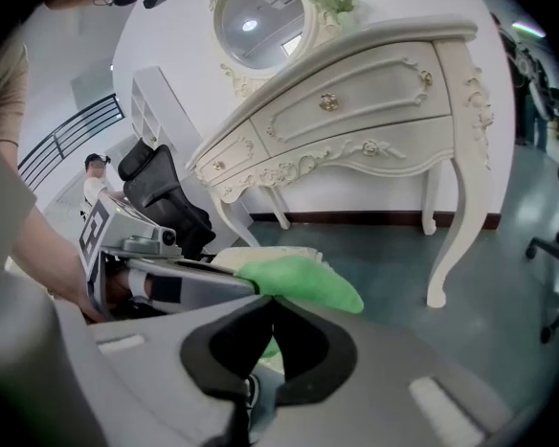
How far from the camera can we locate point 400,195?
2.020 ft

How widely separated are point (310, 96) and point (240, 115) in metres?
0.190

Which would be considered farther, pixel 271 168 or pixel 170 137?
pixel 170 137

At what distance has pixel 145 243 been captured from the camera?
0.105 m

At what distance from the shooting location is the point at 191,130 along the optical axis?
103.6cm

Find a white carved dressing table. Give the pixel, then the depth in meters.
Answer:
[370,105], 0.172 meters

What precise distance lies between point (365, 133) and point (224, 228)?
53.75 inches

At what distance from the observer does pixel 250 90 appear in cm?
58.3

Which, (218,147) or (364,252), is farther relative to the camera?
(364,252)

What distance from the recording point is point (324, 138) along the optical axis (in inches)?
10.58

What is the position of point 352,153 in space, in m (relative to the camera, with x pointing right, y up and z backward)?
(0.144, 0.137, -0.252)

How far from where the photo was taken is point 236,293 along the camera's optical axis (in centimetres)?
9.4

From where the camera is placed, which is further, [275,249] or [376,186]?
[376,186]

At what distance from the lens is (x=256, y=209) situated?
4.708ft

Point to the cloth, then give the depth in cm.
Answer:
(301,280), 11.0 cm

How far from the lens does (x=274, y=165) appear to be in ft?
1.281

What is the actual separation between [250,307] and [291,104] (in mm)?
347

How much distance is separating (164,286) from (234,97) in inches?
39.60

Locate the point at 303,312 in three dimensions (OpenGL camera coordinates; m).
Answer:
(0.015, -0.053, -0.077)
